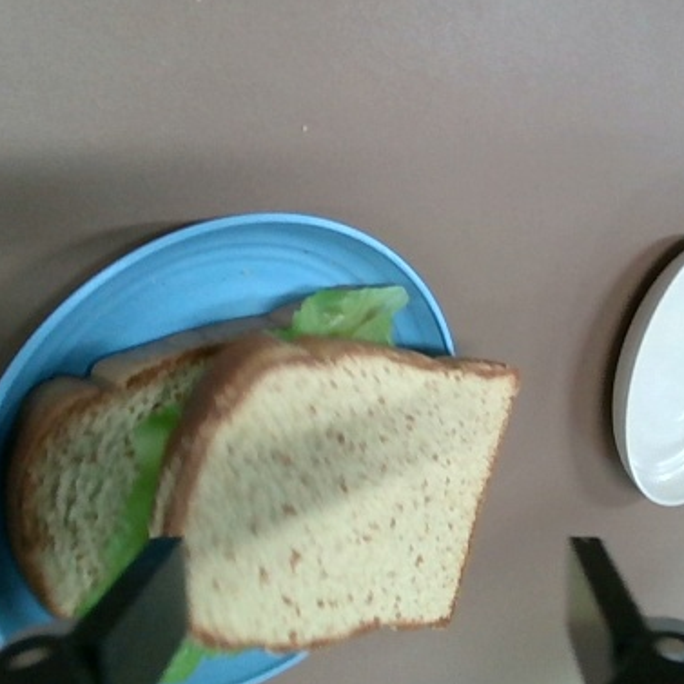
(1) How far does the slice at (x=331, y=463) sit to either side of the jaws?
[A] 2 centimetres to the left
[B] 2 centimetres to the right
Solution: [A]
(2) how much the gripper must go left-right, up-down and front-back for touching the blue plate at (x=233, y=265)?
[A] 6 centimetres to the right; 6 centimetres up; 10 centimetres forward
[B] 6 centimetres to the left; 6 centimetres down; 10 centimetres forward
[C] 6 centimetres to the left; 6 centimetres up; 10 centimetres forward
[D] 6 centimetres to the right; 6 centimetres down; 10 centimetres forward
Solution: [C]
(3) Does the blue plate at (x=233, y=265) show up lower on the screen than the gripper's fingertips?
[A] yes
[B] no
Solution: [B]
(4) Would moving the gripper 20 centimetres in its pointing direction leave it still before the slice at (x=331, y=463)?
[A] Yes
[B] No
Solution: [B]
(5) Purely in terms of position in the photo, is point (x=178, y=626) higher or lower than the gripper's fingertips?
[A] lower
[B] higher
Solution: [A]
